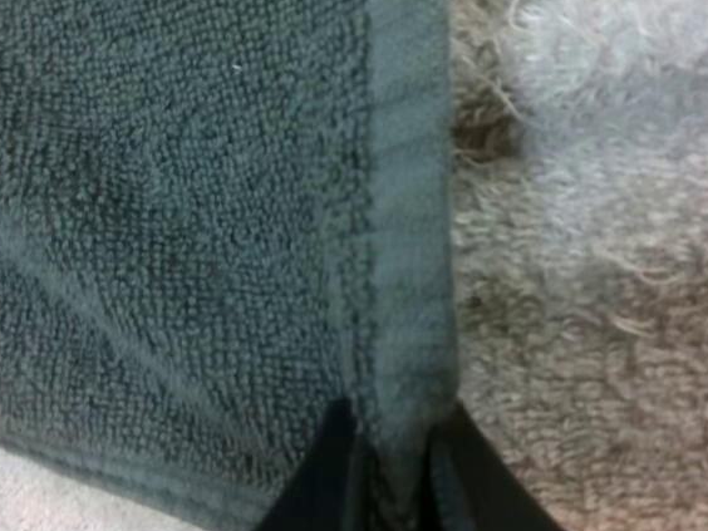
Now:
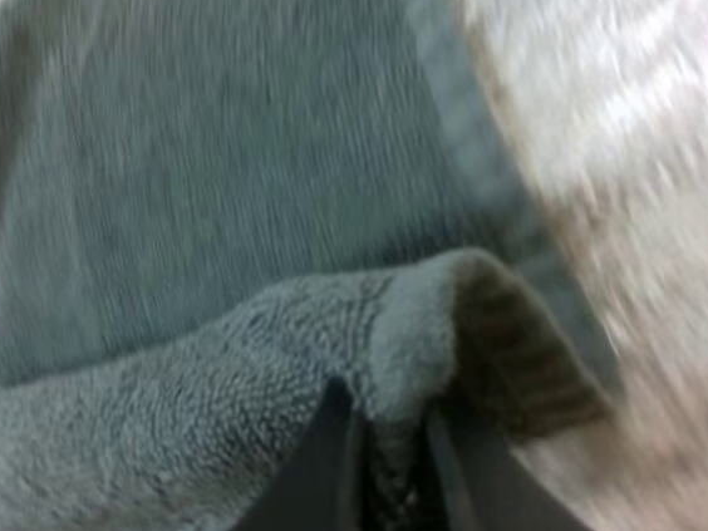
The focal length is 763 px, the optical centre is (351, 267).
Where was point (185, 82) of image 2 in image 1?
out of view
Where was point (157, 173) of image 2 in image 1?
out of view
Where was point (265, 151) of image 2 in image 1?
out of view
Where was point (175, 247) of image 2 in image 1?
out of view
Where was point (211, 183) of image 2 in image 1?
out of view
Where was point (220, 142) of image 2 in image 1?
out of view
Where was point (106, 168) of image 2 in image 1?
out of view
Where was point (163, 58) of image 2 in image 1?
out of view
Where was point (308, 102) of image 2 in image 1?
out of view
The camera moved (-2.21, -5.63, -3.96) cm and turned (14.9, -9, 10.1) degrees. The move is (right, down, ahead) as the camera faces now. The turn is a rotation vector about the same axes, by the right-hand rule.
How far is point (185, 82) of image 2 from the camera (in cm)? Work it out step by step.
In image 1: out of view, so can't triangulate
Depth by eye ≈ 15.9 cm
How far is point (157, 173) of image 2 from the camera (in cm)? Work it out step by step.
In image 1: out of view, so can't triangulate
Depth by eye ≈ 16.3 cm
